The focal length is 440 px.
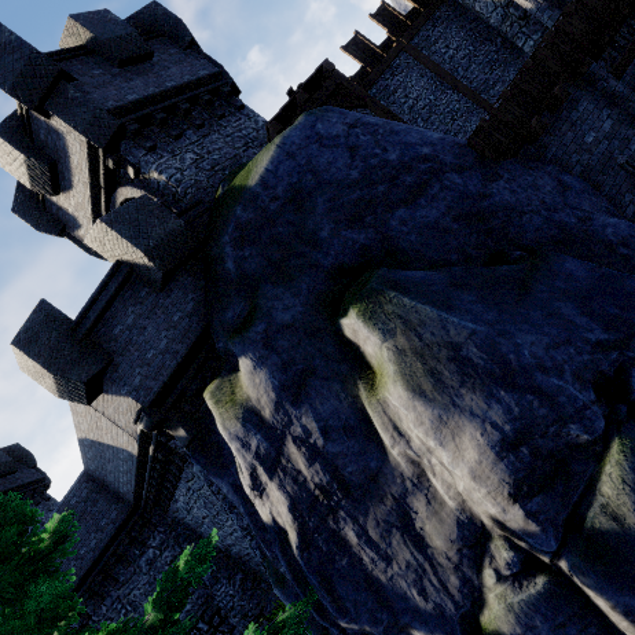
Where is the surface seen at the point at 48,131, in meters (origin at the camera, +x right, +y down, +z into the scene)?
(-7.47, -5.24, 13.12)

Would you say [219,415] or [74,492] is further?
[74,492]

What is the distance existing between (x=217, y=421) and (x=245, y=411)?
0.81m

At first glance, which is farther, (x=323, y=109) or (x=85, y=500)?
(x=85, y=500)

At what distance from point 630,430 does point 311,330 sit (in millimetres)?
5203

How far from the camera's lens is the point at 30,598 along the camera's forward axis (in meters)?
5.73

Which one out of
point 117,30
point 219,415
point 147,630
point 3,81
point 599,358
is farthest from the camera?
point 117,30

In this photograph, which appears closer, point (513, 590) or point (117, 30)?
point (513, 590)

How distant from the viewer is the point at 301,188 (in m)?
9.94

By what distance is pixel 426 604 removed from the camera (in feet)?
21.1

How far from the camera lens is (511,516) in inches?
220

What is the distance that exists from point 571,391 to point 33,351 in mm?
10771

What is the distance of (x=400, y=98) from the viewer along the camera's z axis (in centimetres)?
1726

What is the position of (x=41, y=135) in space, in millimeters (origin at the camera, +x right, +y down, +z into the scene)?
(-7821, -5236, 13417)

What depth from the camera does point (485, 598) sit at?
600cm

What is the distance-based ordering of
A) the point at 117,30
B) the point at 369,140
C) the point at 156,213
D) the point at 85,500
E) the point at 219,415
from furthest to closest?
the point at 85,500 > the point at 117,30 > the point at 156,213 > the point at 369,140 > the point at 219,415

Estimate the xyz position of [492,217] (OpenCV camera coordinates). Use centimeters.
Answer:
(340, -192, 817)

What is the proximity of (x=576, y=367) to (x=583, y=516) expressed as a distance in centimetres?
185

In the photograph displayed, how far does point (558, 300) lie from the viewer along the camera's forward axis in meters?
6.35

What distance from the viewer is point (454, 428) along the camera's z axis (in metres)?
6.05

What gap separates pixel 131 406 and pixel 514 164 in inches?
417

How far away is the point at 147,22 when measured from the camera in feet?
50.0

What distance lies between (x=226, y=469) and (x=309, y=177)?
23.0 ft
